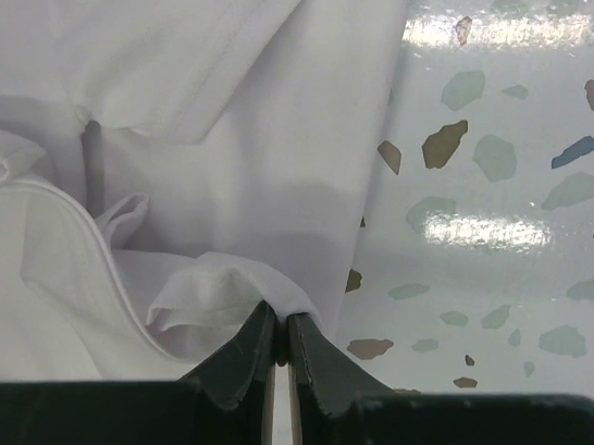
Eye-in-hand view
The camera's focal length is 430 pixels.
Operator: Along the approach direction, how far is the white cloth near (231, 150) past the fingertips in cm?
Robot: 5.7 cm
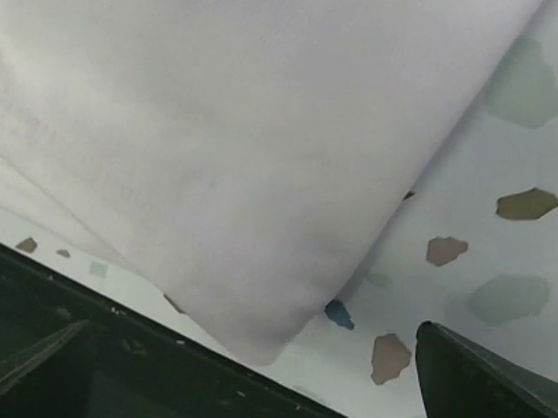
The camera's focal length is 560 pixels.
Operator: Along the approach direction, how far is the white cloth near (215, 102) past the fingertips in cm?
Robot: 4.5 cm
